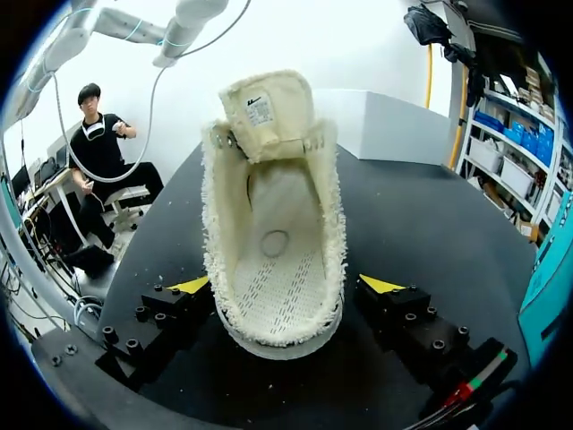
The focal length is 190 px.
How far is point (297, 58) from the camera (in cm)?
112.3
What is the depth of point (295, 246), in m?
0.149
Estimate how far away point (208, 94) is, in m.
1.194
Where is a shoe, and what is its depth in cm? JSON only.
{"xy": [273, 217], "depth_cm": 17.8}
